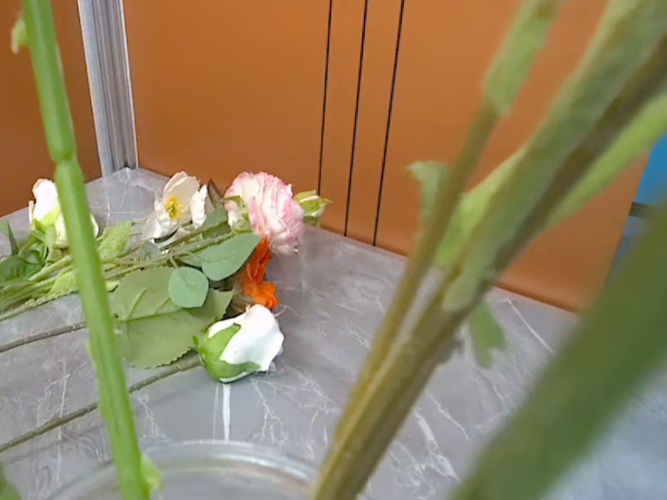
point (x=333, y=178) vs point (x=128, y=303) closest:
point (x=128, y=303)
point (x=301, y=121)/point (x=269, y=419) closer to camera:
point (x=269, y=419)
point (x=453, y=58) distance from lens (m):
0.56
